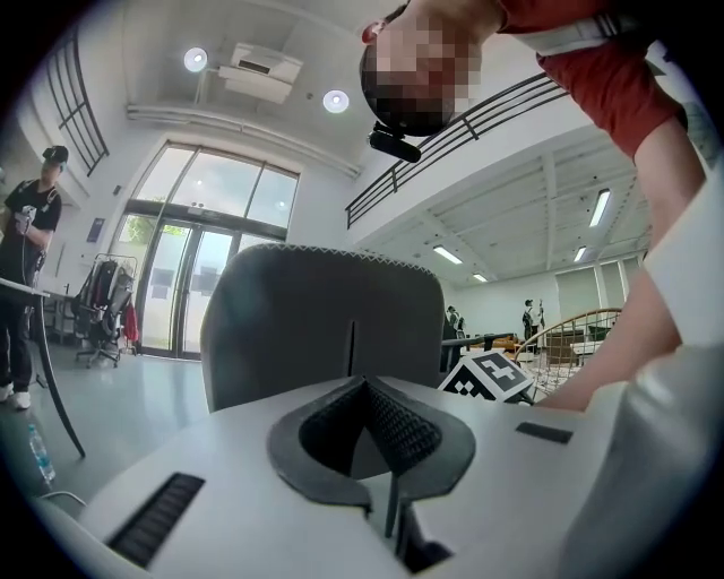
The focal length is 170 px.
Question: Could you check which is nearer to the camera, the surface at (327, 178) or the surface at (360, 282)? Use a full sentence.
Answer: Of the two, the surface at (327, 178) and the surface at (360, 282), the one nearest the camera is the surface at (360, 282).

Question: Find the depth of the grey shell located at (321, 322). Use a full sentence.
Answer: The z-distance from the camera to the grey shell located at (321, 322) is 0.18 metres.

Question: How far is the surface at (327, 178) away from the grey shell located at (321, 322)? Use a full sentence.
Answer: From the surface at (327, 178) to the grey shell located at (321, 322) it is 4.76 metres.

